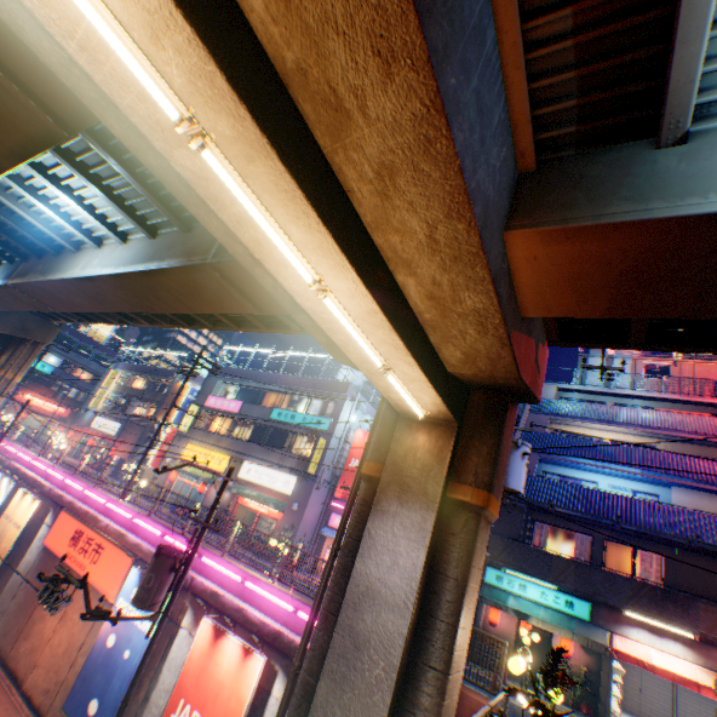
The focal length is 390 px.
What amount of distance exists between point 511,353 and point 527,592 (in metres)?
16.3

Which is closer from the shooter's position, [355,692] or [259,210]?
[259,210]

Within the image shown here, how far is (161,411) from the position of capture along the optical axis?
137ft

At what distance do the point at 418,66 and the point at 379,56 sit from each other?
0.34 metres

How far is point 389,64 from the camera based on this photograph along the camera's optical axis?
11.0 feet

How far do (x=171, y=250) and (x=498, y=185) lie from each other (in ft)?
29.5

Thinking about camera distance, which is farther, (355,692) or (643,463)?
(643,463)

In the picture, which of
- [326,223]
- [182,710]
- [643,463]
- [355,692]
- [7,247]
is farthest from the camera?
[643,463]

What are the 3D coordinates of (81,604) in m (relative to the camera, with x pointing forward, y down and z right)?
(15.12, 9.77, -10.97)

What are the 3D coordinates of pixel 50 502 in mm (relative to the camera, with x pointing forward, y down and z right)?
(19436, 7310, -15704)

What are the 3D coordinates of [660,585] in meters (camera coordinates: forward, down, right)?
(16.60, 9.64, 12.82)

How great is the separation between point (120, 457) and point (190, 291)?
36863 millimetres

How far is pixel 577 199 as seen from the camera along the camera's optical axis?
17.7ft

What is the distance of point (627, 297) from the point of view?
596 cm

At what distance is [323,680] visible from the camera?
303 inches

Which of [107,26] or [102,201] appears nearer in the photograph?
[107,26]

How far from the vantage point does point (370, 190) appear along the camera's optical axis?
4.66 m

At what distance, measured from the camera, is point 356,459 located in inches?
1070

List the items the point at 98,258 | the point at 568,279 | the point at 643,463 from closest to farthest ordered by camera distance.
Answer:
1. the point at 568,279
2. the point at 98,258
3. the point at 643,463

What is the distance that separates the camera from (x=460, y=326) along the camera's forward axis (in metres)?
6.61

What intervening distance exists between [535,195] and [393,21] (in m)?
3.55

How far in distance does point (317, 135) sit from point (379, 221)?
1.27 meters

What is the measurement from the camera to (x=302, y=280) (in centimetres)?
575
